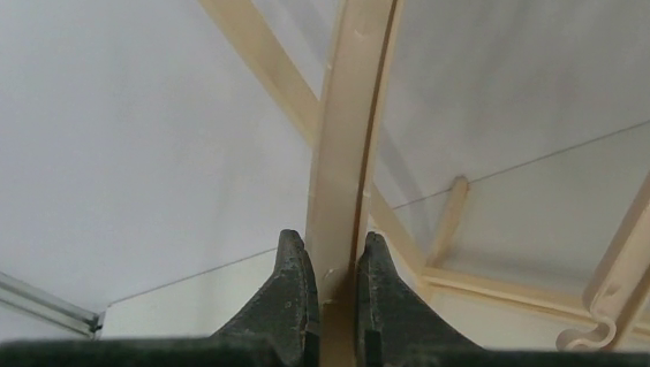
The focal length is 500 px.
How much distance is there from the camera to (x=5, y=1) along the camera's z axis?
40.6 centimetres

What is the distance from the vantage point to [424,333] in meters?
0.078

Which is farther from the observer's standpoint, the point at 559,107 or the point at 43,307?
the point at 43,307

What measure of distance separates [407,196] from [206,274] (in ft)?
1.083

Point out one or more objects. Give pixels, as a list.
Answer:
- beige wooden hanger (362,81)

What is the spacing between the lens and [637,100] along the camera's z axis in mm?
530

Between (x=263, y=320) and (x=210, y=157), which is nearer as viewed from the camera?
(x=263, y=320)

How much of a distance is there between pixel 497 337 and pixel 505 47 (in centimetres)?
29.3

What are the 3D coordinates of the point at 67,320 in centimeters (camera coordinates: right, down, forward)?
(-41.8, 22.3, 82.3)

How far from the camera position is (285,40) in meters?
0.451

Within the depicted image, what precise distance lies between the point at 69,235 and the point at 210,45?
14.60 inches

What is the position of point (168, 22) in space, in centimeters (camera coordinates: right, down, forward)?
(-13.4, -13.9, 43.3)

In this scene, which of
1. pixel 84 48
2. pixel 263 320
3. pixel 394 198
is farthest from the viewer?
pixel 394 198

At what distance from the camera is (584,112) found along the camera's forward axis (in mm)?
541

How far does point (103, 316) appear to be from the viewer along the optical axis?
836 mm

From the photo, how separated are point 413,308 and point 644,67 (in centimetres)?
53.4

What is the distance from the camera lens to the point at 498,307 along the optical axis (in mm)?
521

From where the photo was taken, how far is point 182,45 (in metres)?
0.451
